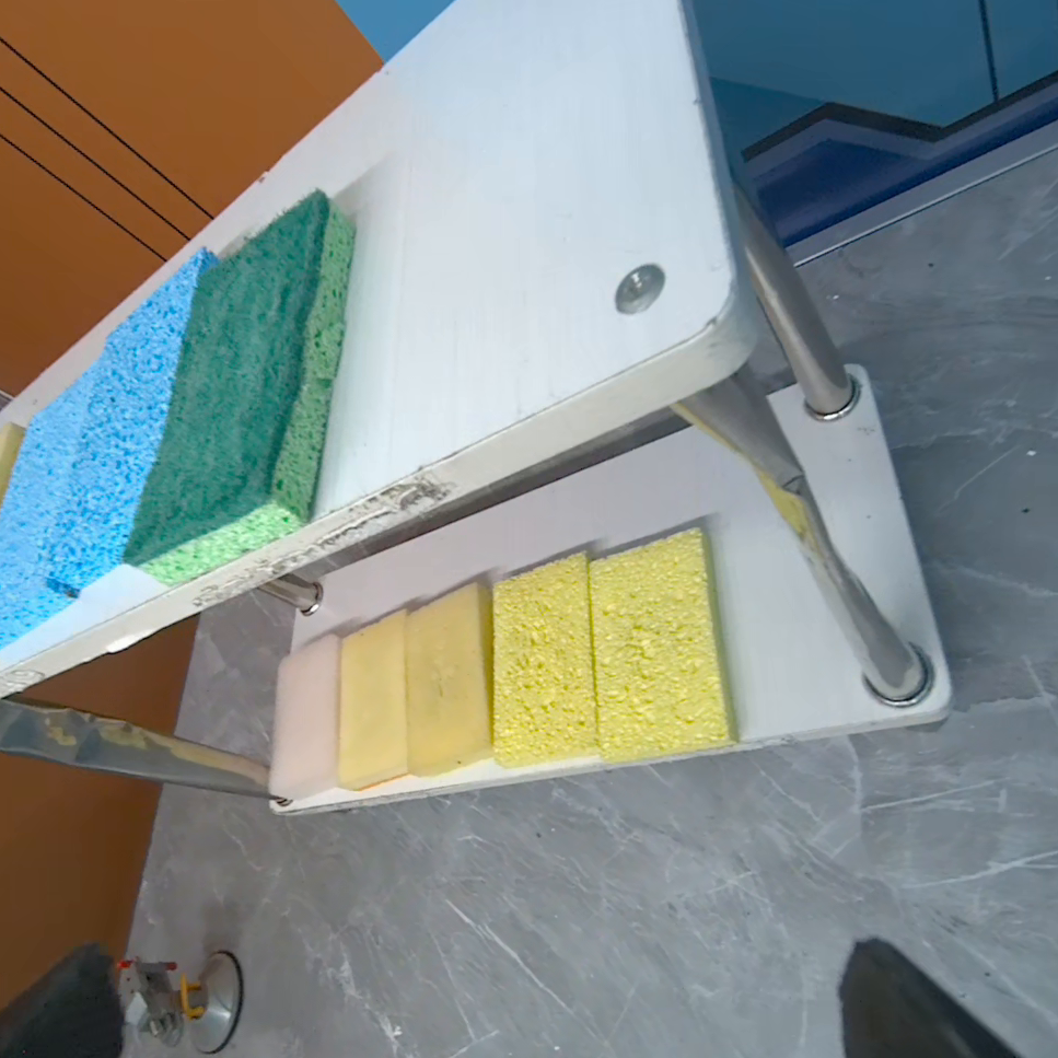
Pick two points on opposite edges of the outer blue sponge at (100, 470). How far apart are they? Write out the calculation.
Real size ≈ 12.7 cm
Endpoints: (64, 592), (154, 291)
Apparent size = sqrt((154 - 64)^2 + (592 - 291)^2) = 314 px
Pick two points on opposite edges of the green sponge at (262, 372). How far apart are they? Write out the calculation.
Real size ≈ 12.2 cm
Endpoints: (208, 570), (311, 195)
Apparent size = sqrt((311 - 208)^2 + (570 - 195)^2) = 389 px
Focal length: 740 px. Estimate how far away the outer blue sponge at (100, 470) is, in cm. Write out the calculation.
Distance from the camera = focal length * real size / apparent size = 740 * 12.7 / 314 = 29.9 cm
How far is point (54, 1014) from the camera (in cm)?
8.1
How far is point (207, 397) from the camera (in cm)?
24.0
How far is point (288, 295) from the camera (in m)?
0.233
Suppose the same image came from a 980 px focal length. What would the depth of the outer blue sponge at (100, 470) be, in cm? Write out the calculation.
Distance from the camera = focal length * real size / apparent size = 980 * 12.7 / 314 = 39.6 cm
